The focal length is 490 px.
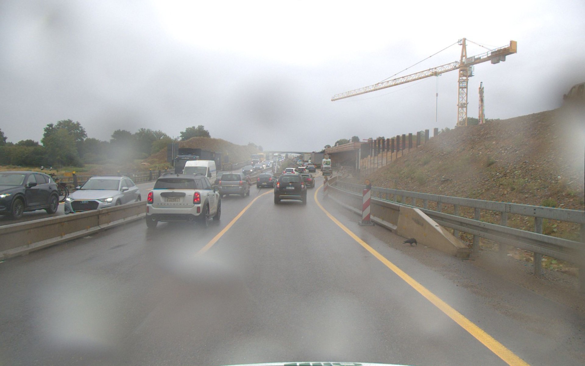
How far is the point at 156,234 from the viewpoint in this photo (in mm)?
13729

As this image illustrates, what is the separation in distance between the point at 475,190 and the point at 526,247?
1431 cm

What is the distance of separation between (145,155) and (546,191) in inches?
522

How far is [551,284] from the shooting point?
7786 millimetres

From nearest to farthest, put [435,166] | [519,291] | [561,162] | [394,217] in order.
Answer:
[519,291] < [394,217] < [561,162] < [435,166]

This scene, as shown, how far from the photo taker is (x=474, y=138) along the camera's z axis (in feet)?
106

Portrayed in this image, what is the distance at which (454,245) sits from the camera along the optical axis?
34.6ft

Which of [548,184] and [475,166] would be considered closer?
[548,184]

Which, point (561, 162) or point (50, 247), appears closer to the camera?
point (50, 247)

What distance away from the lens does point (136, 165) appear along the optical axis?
542 inches

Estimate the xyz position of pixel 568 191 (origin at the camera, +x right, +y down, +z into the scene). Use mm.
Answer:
(8776, 363, 15941)

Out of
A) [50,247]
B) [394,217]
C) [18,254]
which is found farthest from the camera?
[394,217]

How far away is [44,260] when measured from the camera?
9.05 meters

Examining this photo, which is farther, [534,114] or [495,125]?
[495,125]

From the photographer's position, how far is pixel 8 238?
355 inches

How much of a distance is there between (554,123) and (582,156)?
6.17 meters

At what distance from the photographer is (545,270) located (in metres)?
9.06

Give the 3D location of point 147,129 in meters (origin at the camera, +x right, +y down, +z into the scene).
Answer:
(-4.19, -1.33, 13.74)

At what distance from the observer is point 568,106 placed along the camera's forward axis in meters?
26.1

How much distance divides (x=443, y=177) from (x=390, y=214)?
12.7 meters

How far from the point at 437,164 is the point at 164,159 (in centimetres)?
2287

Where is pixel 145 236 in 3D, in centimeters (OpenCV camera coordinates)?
(-424, 150, 1370)

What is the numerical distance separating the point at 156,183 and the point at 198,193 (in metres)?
1.21
